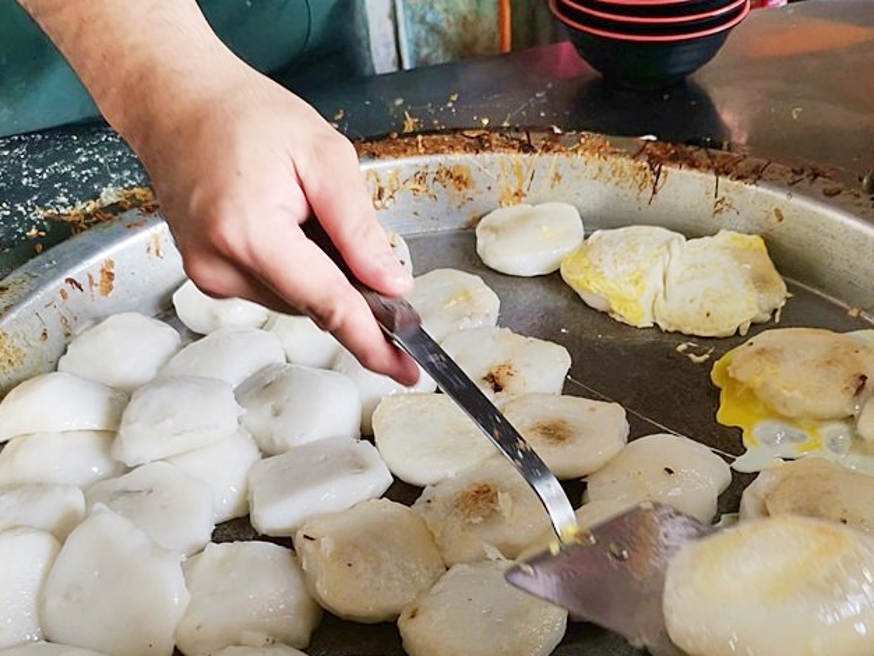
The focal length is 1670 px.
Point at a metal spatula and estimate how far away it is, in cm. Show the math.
Pixel: (580, 557)
Opposite edges: (339, 261), (675, 652)
Apparent size = √((675 - 339)² + (652 - 261)²) = 516 px
Real size ≈ 21.0 cm
Depth = focal length × real size / apparent size = 1670 × 21.0 / 516 = 68.0 cm
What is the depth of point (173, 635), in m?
0.748
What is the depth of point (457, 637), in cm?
73.5
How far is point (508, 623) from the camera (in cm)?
73.8
